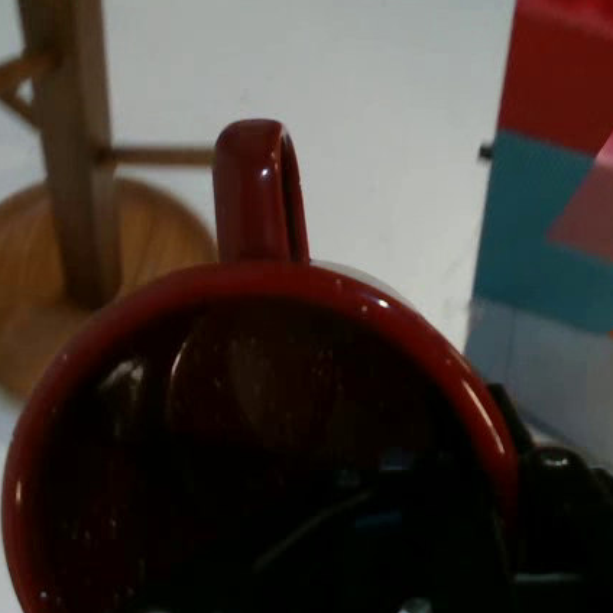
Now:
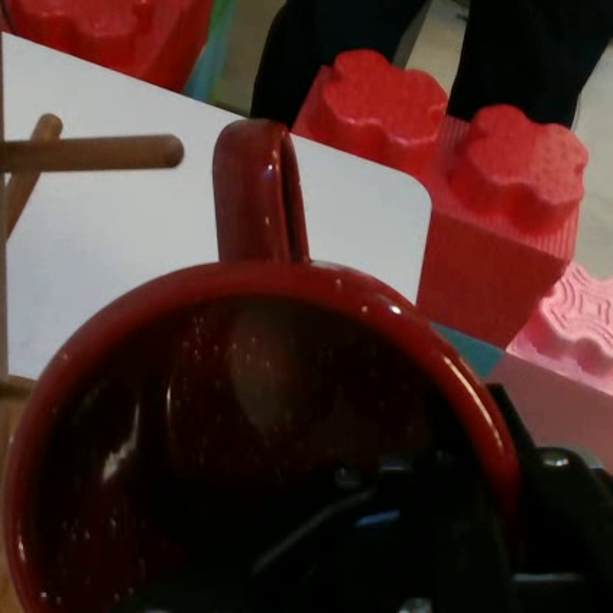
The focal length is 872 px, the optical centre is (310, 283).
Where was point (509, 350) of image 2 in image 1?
[599, 158]
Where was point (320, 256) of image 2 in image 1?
[402, 51]
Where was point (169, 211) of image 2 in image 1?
[246, 15]
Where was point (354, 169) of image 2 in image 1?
out of view
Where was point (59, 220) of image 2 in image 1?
[139, 30]
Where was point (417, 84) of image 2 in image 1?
out of view
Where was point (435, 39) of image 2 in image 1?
out of view
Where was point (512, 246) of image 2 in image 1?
[602, 39]
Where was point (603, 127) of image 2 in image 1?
out of view
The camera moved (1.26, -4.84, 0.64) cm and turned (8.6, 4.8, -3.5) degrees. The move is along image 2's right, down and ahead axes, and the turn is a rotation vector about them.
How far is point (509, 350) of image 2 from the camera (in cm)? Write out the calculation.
Match in image 1: (599, 158)
Lens distortion: small
With the camera's turn undone = (599, 158) rotated by (-8.6, -4.8, 3.5) degrees = (521, 306)
Parallax in y = 306 - 350 = -44 px
Pixels from centre = 306 - 283 = 23 px
Depth = (focal length * move down - pixels from centre * move ahead) / parallax = (872 * (-4.84) - 23 * 0.64) / (-44) = (-4220.48 - 14.72) / (-44) = -4235.2 / (-44) = 96.3 cm
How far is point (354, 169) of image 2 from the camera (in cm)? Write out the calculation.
Match in image 1: out of view, so can't triangulate
Depth ≈ 72.7 cm
